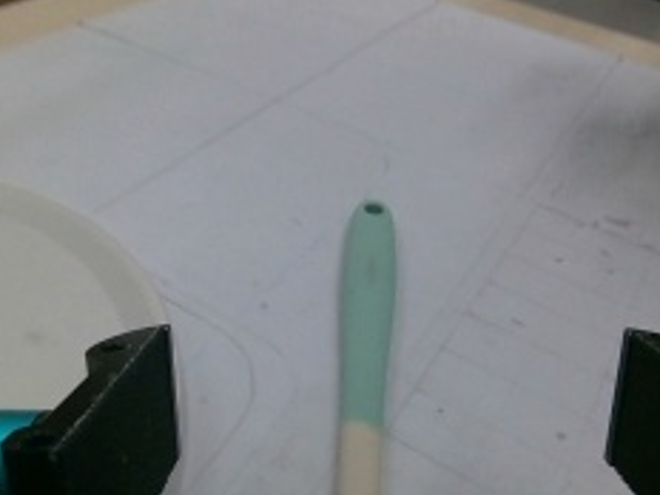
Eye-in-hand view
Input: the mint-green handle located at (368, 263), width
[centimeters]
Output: 1.6 centimetres
